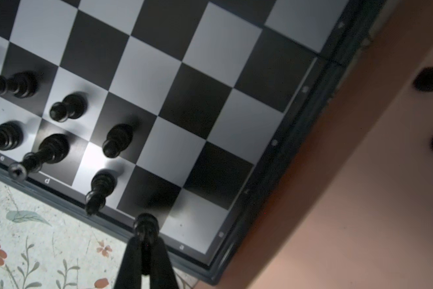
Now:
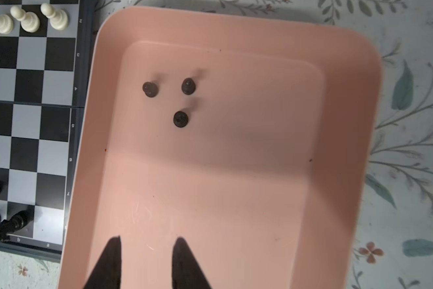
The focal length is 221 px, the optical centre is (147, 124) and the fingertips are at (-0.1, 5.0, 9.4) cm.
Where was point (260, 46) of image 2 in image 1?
out of view
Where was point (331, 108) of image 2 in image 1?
out of view
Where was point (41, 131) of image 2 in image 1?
[243, 75]
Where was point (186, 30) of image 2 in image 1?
out of view
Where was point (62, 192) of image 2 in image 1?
[237, 184]
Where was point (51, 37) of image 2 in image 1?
out of view
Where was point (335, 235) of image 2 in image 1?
out of view
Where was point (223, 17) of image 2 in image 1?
out of view
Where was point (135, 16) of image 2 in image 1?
out of view
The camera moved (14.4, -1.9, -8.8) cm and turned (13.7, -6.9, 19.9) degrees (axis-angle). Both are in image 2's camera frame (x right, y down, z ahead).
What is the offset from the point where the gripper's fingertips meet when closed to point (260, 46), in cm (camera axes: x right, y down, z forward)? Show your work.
Same point in image 1: out of view, so can't triangulate
Depth ~ 17.0 cm
Right of the camera ~ 8.8 cm
Down from the camera ~ -5.6 cm
From the fingertips = (right, down, depth) - fingertips = (8.8, -5.6, 17.0) - (-0.1, 5.0, 9.4) = (8.9, -10.6, 7.6) cm
Is that point where the fingertips would close? no
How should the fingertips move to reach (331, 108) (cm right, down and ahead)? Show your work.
Same point in image 1: out of view, so can't triangulate
Depth ~ 16.5 cm
Right of the camera = (x - centre x) * depth / focal length = (331 - 147) * 16.5 / 221 = 13.7 cm
Down from the camera = (y - centre y) * depth / focal length = (108 - 124) * 16.5 / 221 = -1.2 cm
From the fingertips = (right, down, depth) - fingertips = (13.7, -1.2, 16.5) - (-0.1, 5.0, 9.4) = (13.8, -6.2, 7.1) cm
Is that point where the fingertips would close? no
